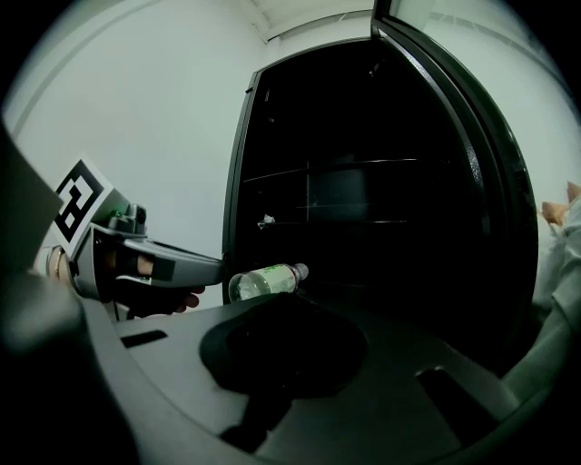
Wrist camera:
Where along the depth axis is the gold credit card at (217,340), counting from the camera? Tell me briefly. I can't tell, because I don't see any gold credit card.
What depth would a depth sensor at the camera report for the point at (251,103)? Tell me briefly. Estimated at 23.6 cm.
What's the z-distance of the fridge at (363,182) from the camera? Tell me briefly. Depth: 41.2 cm.
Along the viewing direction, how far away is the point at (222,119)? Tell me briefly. I'd estimate 55.8 cm.
